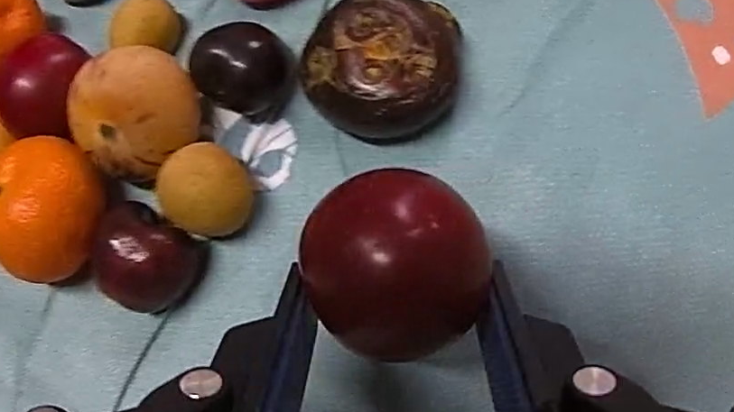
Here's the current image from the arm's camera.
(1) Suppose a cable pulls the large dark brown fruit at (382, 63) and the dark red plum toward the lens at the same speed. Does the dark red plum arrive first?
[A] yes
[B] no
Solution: A
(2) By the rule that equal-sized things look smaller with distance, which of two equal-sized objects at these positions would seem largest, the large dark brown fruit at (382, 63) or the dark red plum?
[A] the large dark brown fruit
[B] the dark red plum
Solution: B
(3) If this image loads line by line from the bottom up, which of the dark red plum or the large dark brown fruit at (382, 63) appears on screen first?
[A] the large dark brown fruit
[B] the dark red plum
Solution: B
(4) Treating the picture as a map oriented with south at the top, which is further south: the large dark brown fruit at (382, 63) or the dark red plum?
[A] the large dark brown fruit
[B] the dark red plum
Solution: A
